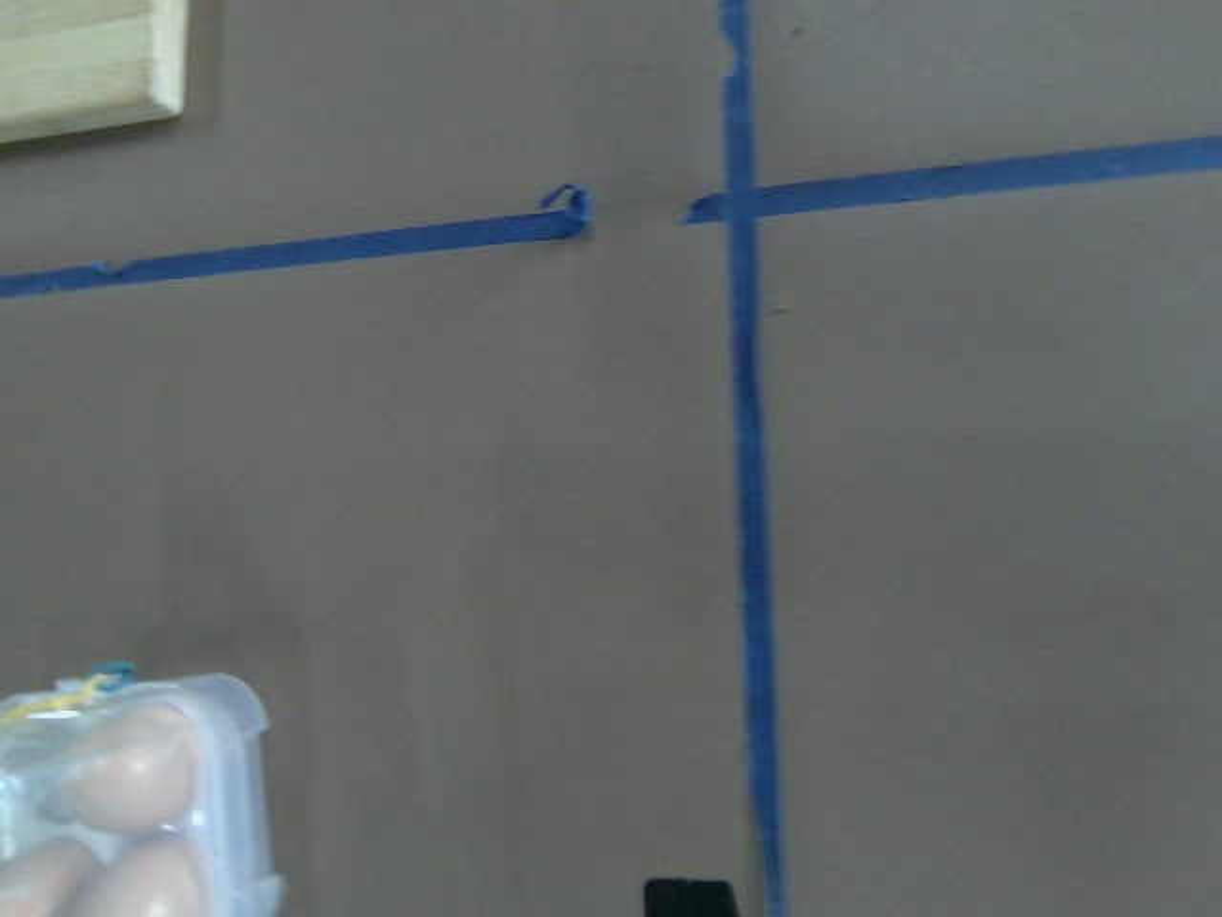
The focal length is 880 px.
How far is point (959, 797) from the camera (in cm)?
26.8
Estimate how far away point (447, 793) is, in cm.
31.3
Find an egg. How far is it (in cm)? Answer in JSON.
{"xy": [128, 784], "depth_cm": 29.4}
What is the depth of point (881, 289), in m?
0.285
